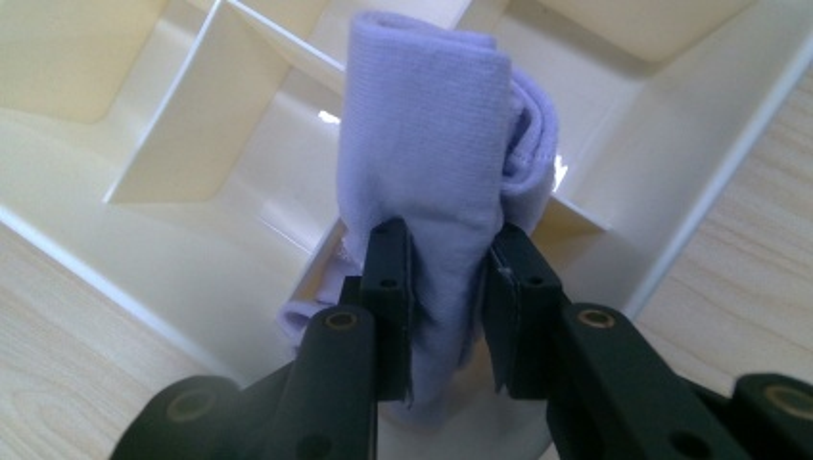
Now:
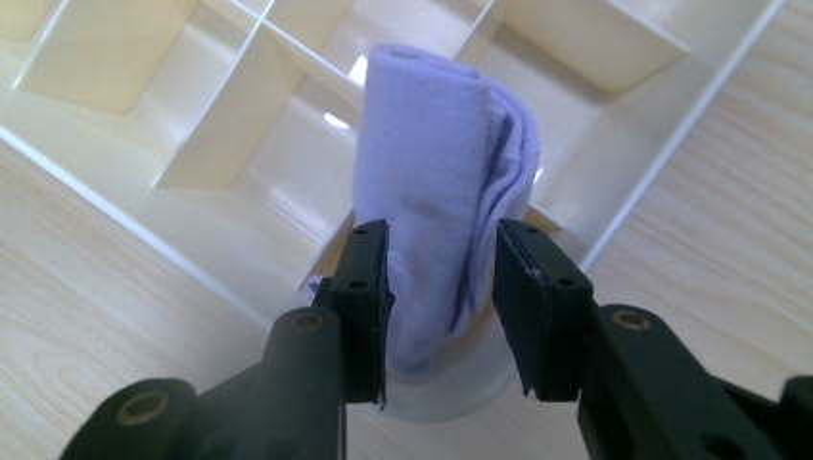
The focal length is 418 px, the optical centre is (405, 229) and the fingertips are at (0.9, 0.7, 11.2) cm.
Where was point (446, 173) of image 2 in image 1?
[463, 172]
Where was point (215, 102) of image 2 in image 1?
[174, 97]
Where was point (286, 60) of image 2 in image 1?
[264, 48]
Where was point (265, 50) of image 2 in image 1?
[234, 34]
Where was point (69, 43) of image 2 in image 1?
[11, 41]
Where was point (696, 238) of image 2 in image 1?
[770, 234]
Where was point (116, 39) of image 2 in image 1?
[71, 36]
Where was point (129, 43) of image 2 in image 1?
[89, 41]
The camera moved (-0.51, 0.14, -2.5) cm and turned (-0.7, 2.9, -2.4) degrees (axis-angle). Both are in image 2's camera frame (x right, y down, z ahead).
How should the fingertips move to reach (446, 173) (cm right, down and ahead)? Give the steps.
In image 1: (463, 172)
Lens distortion: small
Without the rotation = (463, 172) rotated by (0.7, -2.9, 2.4) degrees = (444, 169)
Parallax in y = 169 − 173 = -4 px, too small to triangulate
Depth by eye ≈ 9.2 cm
Right of the camera = (x − centre x) × depth / focal length = (446 − 405) × 9.2 / 418 = 0.9 cm
Down from the camera = (y − centre y) × depth / focal length = (173 − 229) × 9.2 / 418 = -1.2 cm
From the fingertips = (right, down, depth) − fingertips = (0.9, -1.2, 9.2) − (0.9, 0.7, 11.2) = (0.0, -1.9, -2.0) cm
Between the fingers? no
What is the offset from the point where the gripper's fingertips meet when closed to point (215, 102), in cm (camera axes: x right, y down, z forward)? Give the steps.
In image 1: (174, 97)
Lens distortion: small
Without the rotation = (174, 97) rotated by (0.7, -2.9, 2.4) degrees = (151, 77)
Parallax in x = 151 − 215 = -64 px
Pixels from centre = 151 − 405 = -254 px
Depth = (focal length × move right − pixels from centre × move ahead) / parallax = (418 × (-0.51) − (-254) × (-2.5)) / (-64) = (-213.18 − 635) / (-64) = -848.18 / (-64) = 13.3 cm
Right of the camera = (x − centre x) × depth / focal length = (215 − 405) × 13.3 / 418 = -6.0 cm
Down from the camera = (y − centre y) × depth / focal length = (102 − 229) × 13.3 / 418 = -4.0 cm
From the fingertips = (right, down, depth) − fingertips = (-6.0, -4.0, 13.3) − (0.9, 0.7, 11.2) = (-6.9, -4.7, 2.1) cm
Between the fingers? no
